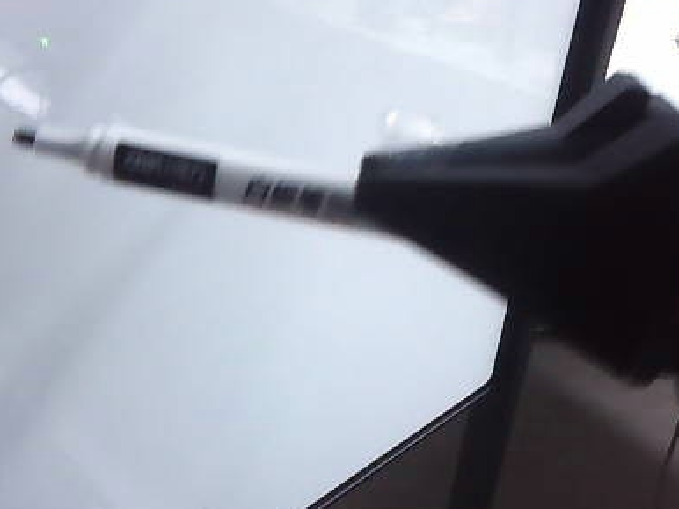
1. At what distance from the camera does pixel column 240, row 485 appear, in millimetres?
It's about 526 millimetres away.
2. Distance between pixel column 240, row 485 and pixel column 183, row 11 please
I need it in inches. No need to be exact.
Around 12 inches, point to point.
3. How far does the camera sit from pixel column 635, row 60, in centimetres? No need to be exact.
It's roughly 134 centimetres from the lens.
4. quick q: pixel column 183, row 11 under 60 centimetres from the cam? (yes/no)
yes
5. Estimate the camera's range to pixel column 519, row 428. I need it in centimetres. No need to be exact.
168 centimetres, roughly.
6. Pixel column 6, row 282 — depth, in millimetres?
Its depth is about 337 millimetres.
